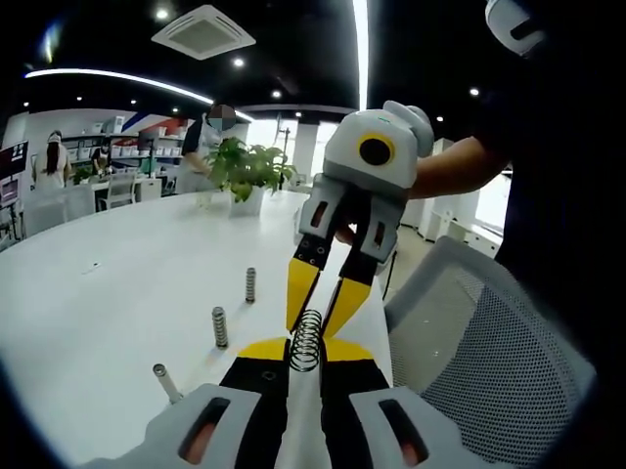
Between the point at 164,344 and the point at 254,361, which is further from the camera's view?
the point at 164,344

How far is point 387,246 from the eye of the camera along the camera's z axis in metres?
0.150

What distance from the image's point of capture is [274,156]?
0.825 m

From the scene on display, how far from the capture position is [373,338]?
261 mm

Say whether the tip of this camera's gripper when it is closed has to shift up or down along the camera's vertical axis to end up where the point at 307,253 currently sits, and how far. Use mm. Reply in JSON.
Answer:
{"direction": "up", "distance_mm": 51}

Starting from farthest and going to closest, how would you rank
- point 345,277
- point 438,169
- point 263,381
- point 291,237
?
1. point 291,237
2. point 438,169
3. point 345,277
4. point 263,381

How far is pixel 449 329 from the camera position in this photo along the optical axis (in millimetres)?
213

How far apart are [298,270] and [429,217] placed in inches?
191.39

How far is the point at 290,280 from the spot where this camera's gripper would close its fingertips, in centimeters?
4.1

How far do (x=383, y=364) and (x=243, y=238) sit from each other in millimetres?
478

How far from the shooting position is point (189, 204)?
3.037 feet

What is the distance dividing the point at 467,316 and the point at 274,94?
5112mm

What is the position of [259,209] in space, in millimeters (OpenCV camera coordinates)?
(-217, -143, 880)

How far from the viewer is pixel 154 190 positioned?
93.54 inches

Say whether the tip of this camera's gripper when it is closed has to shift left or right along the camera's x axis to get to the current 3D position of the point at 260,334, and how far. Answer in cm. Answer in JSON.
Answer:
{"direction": "left", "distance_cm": 6.6}

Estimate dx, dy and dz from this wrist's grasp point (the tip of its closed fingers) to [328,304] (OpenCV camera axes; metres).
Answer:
(0.028, 0.045, 0.218)

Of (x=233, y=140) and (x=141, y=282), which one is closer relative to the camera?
(x=141, y=282)

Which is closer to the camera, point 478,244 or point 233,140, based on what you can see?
point 233,140

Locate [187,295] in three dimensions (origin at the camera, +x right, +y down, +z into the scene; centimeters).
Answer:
(-19.7, 8.6, 28.5)

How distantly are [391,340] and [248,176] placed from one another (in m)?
0.755

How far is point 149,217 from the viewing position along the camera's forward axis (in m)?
0.637

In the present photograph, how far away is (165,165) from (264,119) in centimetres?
293.2

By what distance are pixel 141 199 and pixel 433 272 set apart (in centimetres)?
323.7

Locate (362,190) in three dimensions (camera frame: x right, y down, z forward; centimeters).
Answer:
(4.6, -4.6, 17.2)

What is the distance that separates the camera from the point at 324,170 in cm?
17.3

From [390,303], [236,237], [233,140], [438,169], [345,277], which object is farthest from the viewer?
[233,140]

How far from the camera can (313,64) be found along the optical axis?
8.454 feet
